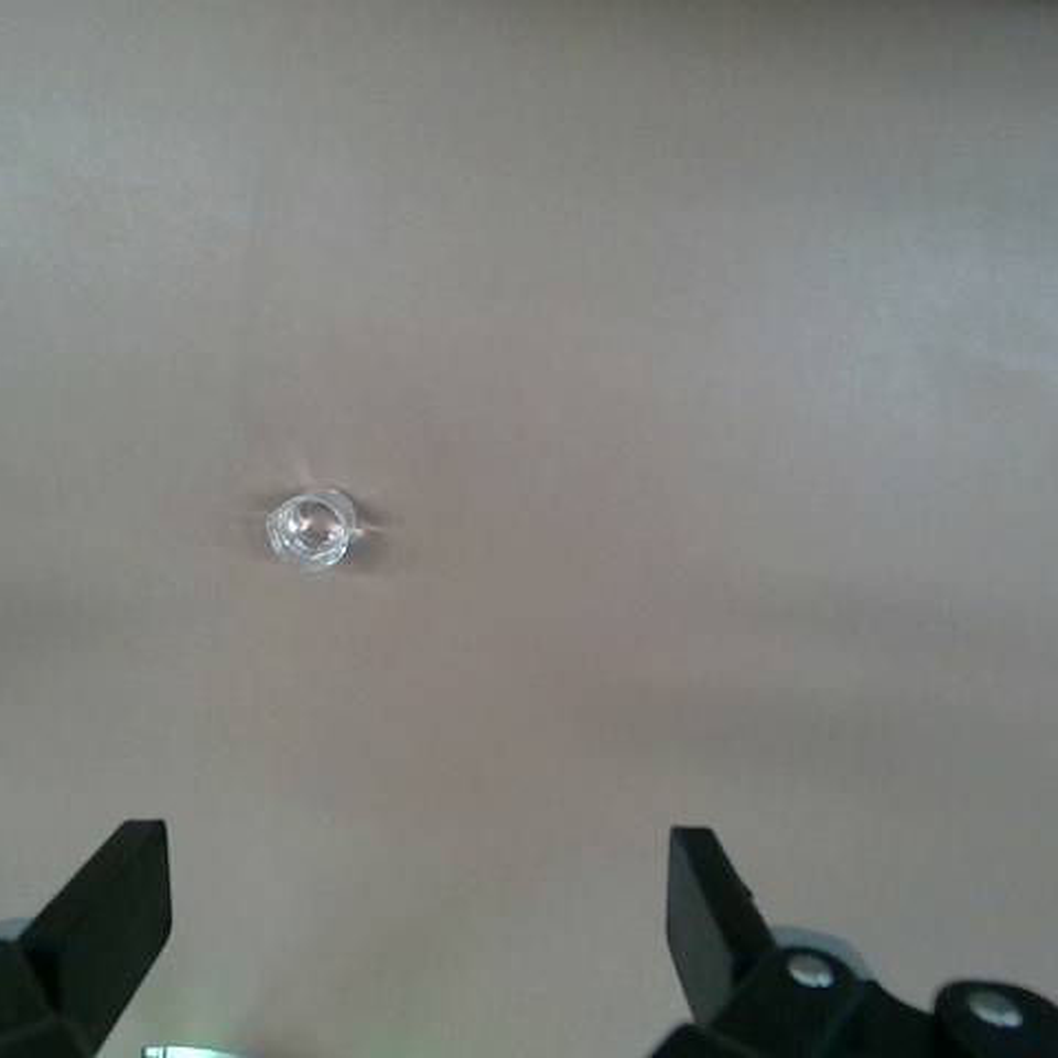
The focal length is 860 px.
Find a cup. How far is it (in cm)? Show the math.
Location: (311, 530)
Edges: (285, 556), (347, 494)
Size in pixels = √((347 − 285)² + (556 − 494)²) = 88 px
Physical size ≈ 6.2 cm
Depth = focal length × physical size / size in pixels = 860 × 6.2 / 88 = 60.6 cm
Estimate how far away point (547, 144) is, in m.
0.540
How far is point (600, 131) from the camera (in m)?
0.539
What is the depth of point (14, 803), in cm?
63.4
